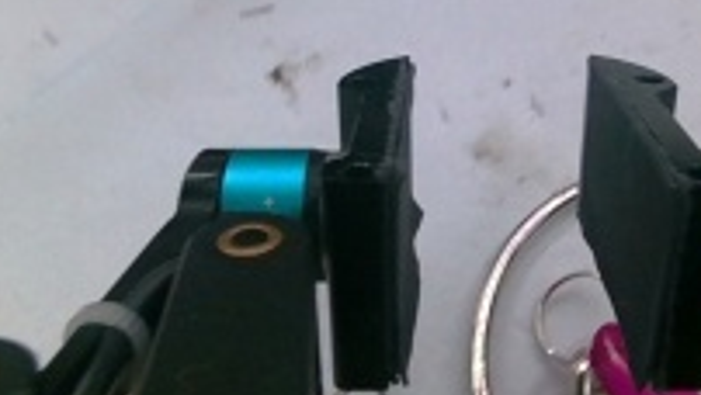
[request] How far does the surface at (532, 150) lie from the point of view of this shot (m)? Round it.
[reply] ~0.16 meters.
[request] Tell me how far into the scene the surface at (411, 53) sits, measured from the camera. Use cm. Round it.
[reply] ~17 centimeters.
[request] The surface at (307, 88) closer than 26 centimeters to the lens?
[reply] Yes.
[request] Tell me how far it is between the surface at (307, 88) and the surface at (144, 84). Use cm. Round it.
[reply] ~4 centimeters.
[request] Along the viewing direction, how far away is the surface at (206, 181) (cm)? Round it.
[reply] ~9 centimeters.
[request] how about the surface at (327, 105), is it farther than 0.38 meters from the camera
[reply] No.
